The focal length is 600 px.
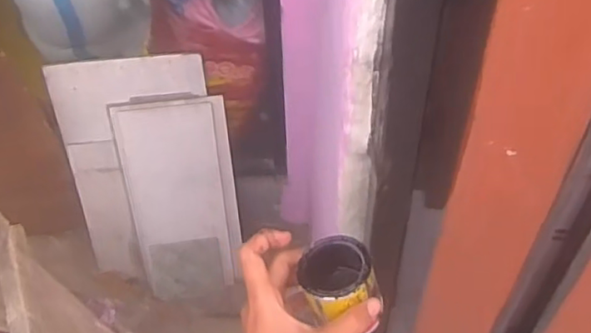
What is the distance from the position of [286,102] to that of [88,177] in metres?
0.618

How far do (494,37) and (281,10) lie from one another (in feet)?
3.253

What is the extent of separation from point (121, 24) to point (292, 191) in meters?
0.961

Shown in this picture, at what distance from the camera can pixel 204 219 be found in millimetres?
1718

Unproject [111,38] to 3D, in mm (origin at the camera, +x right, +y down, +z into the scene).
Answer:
(-688, -477, 2242)

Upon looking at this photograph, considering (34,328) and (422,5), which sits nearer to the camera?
(422,5)

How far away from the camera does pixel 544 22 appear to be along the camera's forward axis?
16.46 inches

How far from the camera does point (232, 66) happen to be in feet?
5.365

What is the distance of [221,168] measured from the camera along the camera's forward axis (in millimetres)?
1704

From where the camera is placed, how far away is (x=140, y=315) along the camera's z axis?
72.68 inches

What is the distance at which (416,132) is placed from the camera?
0.496 meters

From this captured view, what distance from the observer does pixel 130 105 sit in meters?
1.604

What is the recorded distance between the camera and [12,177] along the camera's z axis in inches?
64.96

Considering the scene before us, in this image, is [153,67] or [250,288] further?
[153,67]

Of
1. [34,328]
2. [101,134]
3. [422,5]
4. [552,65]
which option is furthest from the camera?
[101,134]

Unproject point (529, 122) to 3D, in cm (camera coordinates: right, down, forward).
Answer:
(19.2, -3.6, 49.3)

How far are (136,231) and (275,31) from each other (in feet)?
2.444

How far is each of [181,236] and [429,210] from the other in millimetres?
1251

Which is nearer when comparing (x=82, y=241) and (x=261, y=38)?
(x=261, y=38)

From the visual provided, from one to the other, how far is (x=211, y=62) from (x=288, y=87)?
23.3cm

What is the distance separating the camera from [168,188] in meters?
1.679

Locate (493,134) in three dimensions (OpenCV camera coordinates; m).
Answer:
(0.164, -0.027, 0.500)

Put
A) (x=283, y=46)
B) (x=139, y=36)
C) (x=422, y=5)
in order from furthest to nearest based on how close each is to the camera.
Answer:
1. (x=139, y=36)
2. (x=283, y=46)
3. (x=422, y=5)
